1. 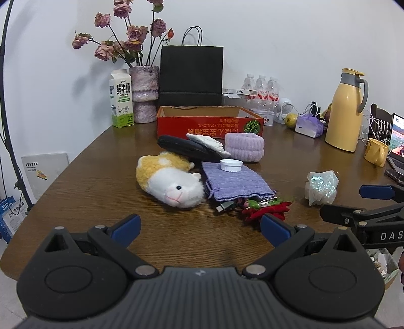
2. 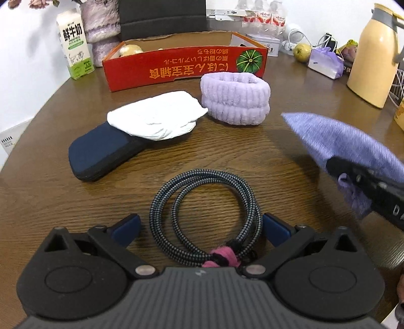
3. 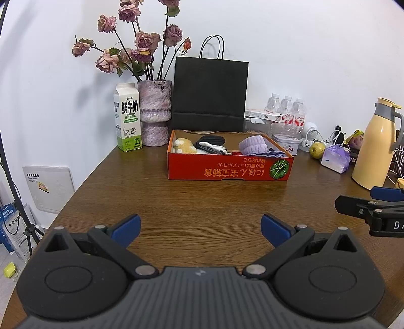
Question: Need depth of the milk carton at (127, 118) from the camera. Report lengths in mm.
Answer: 576 millimeters

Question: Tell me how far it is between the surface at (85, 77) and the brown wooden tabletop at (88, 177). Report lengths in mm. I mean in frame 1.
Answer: 670 millimeters

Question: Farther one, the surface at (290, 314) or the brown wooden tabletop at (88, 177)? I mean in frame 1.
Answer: the brown wooden tabletop at (88, 177)

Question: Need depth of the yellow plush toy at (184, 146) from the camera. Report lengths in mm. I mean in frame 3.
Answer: 504 millimeters

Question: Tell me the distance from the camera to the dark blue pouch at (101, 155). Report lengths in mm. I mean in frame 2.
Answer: 178 millimeters

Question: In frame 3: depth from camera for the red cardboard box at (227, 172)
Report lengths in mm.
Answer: 458 millimeters

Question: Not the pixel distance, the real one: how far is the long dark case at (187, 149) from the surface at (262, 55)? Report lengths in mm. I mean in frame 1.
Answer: 748 millimeters

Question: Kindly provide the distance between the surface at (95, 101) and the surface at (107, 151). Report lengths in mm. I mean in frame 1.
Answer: 484 millimeters

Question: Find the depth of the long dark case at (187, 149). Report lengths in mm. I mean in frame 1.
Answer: 326 millimeters

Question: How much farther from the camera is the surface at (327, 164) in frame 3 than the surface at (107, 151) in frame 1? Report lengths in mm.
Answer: 125 millimeters

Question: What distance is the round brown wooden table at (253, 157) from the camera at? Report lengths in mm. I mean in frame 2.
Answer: 205 millimeters

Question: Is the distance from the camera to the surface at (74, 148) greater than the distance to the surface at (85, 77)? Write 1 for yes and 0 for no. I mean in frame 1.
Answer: 1

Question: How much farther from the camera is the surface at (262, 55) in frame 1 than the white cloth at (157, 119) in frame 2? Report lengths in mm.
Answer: 580 millimeters

